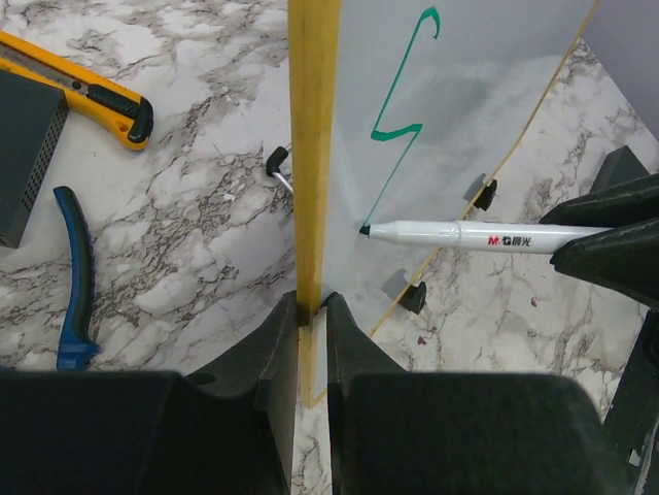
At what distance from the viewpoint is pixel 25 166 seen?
0.763ft

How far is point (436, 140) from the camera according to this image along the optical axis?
14.1 cm

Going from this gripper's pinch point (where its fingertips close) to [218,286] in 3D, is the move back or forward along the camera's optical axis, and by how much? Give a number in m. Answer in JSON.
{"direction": "forward", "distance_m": 0.132}

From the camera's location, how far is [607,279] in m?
0.14

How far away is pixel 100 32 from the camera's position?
0.30 meters

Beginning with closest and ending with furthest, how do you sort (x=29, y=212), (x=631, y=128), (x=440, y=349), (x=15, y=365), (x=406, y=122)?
(x=406, y=122) → (x=15, y=365) → (x=29, y=212) → (x=440, y=349) → (x=631, y=128)

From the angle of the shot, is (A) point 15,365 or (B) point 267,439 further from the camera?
(A) point 15,365

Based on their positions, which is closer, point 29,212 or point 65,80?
point 29,212

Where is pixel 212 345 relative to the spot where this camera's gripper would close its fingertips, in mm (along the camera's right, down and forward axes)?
(-74, 43, 119)

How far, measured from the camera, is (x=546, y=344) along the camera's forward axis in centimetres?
40.5

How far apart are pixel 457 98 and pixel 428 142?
18mm

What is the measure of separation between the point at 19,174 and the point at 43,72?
7.9 centimetres

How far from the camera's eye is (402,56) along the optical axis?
0.08 m

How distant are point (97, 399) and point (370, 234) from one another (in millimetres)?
99

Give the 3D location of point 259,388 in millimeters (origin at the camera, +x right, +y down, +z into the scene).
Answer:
(-12, 23, 67)

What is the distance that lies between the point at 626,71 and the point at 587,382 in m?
0.53

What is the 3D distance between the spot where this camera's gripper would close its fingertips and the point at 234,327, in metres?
0.15

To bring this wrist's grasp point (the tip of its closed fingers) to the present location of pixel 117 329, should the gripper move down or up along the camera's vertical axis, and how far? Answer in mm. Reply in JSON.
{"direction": "down", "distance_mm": 29}

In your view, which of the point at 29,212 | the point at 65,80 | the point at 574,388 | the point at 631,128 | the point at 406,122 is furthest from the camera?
the point at 631,128

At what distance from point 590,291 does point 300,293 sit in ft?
1.50

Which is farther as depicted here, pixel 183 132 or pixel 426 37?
pixel 183 132

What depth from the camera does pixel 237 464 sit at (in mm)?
60

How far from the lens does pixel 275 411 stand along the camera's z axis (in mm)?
79

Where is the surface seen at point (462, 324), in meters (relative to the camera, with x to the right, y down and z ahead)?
(0.118, 0.065, 0.366)

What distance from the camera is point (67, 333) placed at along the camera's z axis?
22.0 centimetres

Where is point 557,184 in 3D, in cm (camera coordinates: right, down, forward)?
(27.5, -8.4, 49.1)

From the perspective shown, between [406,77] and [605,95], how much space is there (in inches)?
27.04
